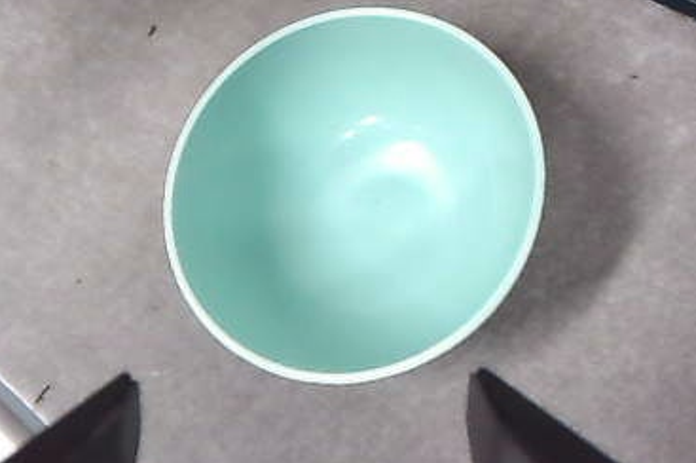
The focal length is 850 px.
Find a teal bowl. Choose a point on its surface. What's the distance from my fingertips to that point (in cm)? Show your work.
Where the fingertips would meet: at (306, 400), depth ≈ 12.3 cm
Teal bowl: at (357, 173), depth ≈ 31.4 cm
Ahead = object depth - fingertip depth = 31.4 - 12.3 = 19.1 cm
Right of the fingertips ≈ 2.0 cm
Down from the fingertips ≈ -3.7 cm
Total distance = sqrt(ahead^2 + right^2 + down^2) = sqrt(19.1^2 + 2.0^2 + (-3.7)^2) = 19.6 cm
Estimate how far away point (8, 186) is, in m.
0.375
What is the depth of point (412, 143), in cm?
30.8
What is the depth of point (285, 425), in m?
0.302
